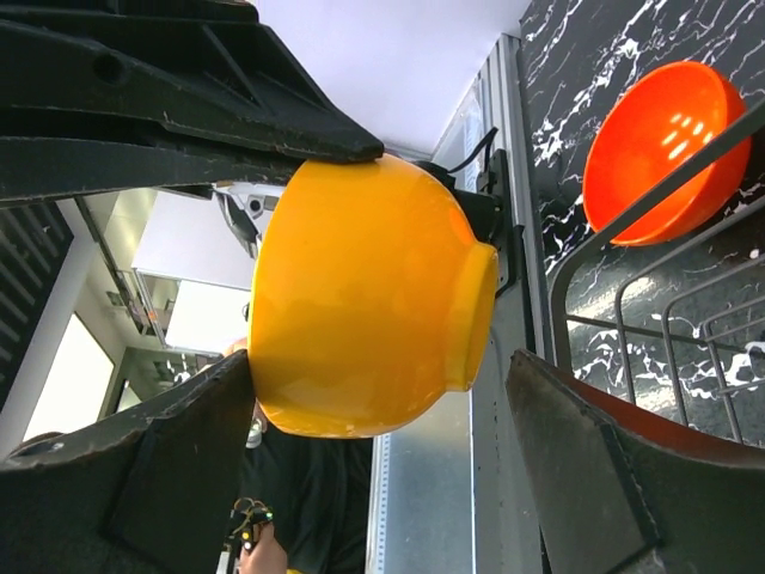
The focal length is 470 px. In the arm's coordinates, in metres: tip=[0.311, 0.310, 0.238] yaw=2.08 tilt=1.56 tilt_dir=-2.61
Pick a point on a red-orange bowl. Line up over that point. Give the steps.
Red-orange bowl: at (681, 107)
Spot straight below the gripper: (468, 368)
Gap right in the picture ~ 0.038 m
Gap up in the picture ~ 0.196 m
Picture right, in the arm's axes = (cos(yaw), sin(yaw)) = (cos(2.08), sin(2.08)) = (-0.487, 0.873)
Picture up, in the arm's axes = (-sin(yaw), cos(yaw)) = (-0.873, -0.487)
Move = gap right * picture right + gap up * picture up = 0.038 * (-0.487, 0.873) + 0.196 * (-0.873, -0.487) = (-0.190, -0.062) m
Goal = tip + move = (0.311, 0.310) + (-0.190, -0.062) = (0.121, 0.248) m
Length of the move = sqrt((-0.190)**2 + (-0.062)**2) = 0.200 m
Lined up to begin with (within 0.02 m)? 0.200 >= 0.02, so no
